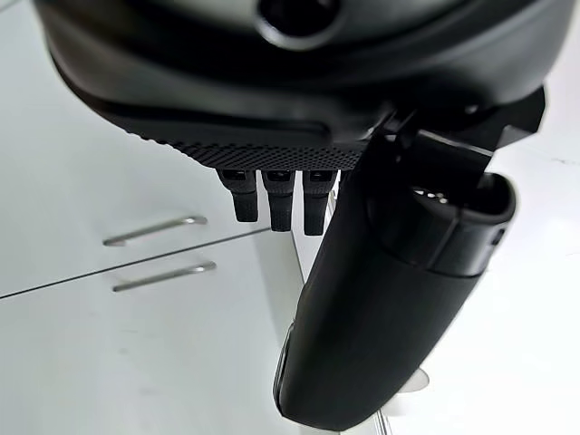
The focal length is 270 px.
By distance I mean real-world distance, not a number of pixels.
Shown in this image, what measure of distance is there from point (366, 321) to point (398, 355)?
15 millimetres

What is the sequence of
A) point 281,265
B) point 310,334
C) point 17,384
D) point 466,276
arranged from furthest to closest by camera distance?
1. point 17,384
2. point 281,265
3. point 310,334
4. point 466,276

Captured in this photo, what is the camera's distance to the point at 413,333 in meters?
0.070

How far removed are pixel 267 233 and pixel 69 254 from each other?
0.287m

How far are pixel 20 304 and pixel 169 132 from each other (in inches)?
20.73

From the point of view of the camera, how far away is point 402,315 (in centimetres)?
6.8

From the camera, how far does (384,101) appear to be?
0.167 feet

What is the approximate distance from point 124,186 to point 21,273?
21.2 cm

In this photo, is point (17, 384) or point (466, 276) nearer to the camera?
point (466, 276)

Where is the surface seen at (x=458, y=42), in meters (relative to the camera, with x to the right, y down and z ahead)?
(0.023, -0.028, 0.041)

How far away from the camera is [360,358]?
0.079 m

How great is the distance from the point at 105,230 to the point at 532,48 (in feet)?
1.475

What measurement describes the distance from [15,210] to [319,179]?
0.500m

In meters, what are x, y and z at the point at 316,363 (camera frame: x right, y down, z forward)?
(0.004, 0.043, 0.087)

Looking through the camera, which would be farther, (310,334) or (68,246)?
(68,246)

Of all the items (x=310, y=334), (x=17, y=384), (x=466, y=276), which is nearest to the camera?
(x=466, y=276)

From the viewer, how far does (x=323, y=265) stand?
0.258 ft

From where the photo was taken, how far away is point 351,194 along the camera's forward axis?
6.6 centimetres

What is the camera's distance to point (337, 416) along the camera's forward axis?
0.320 ft

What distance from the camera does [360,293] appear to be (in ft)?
0.226

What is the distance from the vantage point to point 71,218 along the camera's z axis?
37.9 cm

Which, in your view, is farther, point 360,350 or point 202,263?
point 202,263

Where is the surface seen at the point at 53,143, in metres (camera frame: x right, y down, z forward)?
(-0.347, -0.116, 0.377)
